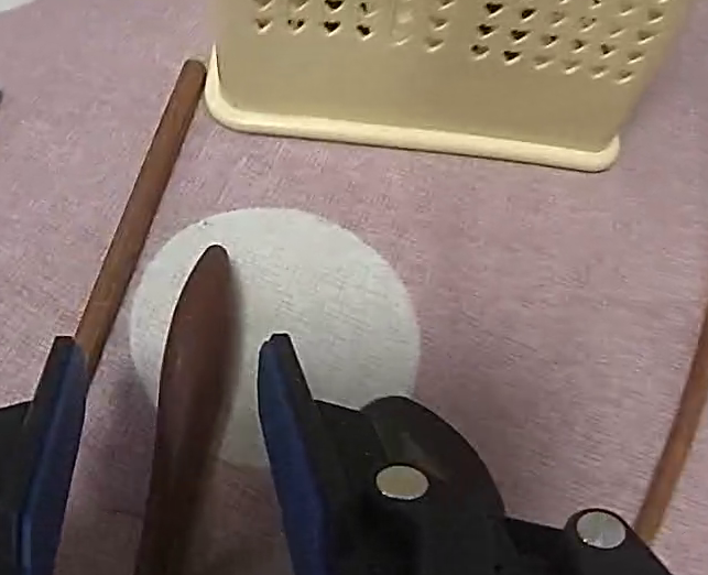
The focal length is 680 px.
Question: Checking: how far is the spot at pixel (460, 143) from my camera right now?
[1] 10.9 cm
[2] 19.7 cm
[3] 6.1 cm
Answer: [2] 19.7 cm

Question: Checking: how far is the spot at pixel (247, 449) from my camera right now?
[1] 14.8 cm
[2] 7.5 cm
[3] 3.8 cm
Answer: [1] 14.8 cm

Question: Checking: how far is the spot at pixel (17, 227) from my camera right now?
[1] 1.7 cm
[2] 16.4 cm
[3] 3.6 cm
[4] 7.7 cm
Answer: [2] 16.4 cm

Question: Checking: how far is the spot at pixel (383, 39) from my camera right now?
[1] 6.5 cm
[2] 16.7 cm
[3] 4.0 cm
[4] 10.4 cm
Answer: [2] 16.7 cm

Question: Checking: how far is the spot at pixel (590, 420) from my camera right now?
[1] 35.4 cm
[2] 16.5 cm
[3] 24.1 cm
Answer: [2] 16.5 cm

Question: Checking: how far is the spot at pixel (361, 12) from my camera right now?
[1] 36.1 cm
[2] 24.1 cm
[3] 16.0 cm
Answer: [3] 16.0 cm

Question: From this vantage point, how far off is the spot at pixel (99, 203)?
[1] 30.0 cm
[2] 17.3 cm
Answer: [2] 17.3 cm

